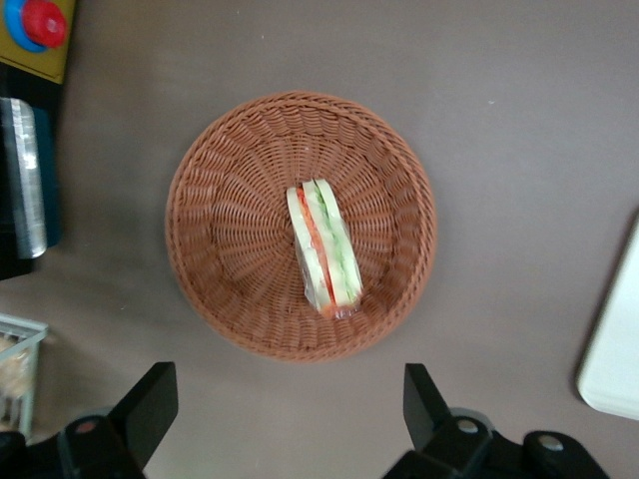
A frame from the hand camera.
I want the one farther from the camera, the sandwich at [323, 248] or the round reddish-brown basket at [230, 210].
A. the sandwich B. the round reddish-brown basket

B

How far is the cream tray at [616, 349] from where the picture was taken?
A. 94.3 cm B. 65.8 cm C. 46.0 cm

C

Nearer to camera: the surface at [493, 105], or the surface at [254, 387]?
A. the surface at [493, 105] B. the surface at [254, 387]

A

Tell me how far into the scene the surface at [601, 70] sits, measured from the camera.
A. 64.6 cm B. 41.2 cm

B

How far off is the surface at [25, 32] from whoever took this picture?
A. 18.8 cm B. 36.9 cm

B

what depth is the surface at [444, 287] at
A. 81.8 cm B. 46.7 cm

B

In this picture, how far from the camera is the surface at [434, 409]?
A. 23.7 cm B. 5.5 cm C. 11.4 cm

C

